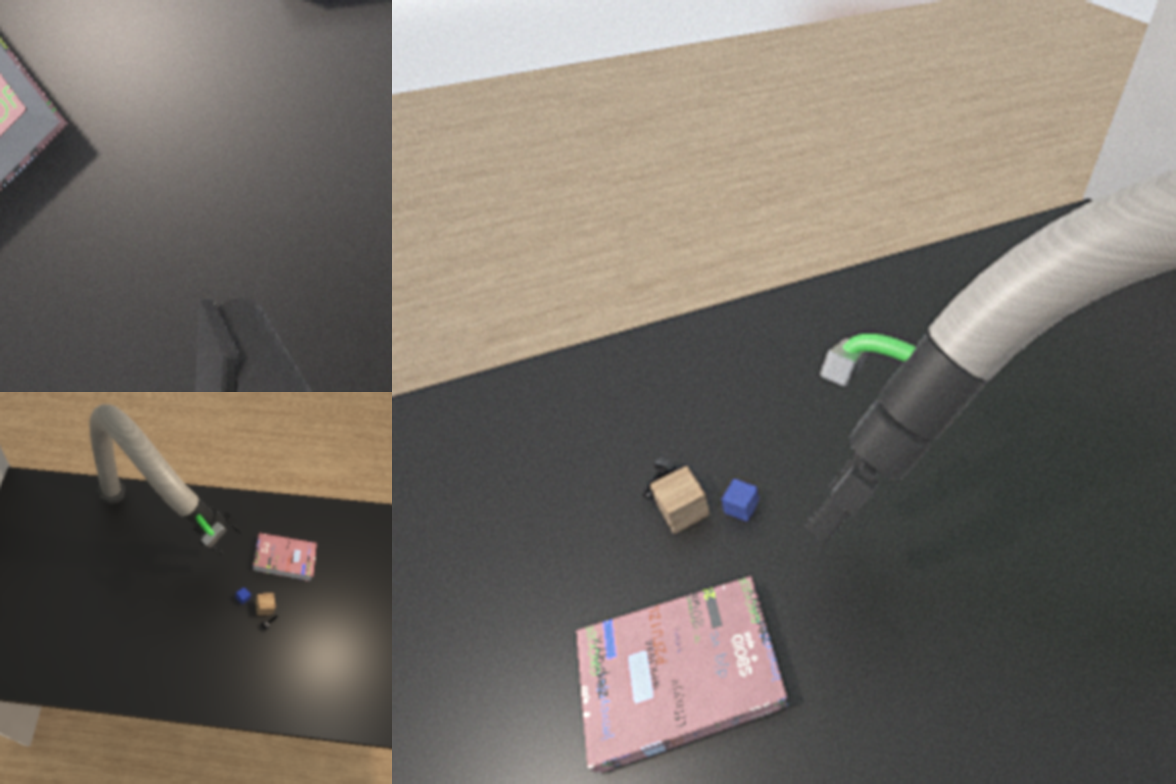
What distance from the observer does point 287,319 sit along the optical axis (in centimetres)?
22.6

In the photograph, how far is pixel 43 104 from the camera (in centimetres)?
25.3

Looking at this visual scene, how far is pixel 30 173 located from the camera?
25.6cm

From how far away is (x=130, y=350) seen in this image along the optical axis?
23.9 cm

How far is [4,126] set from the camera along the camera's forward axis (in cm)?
22.8
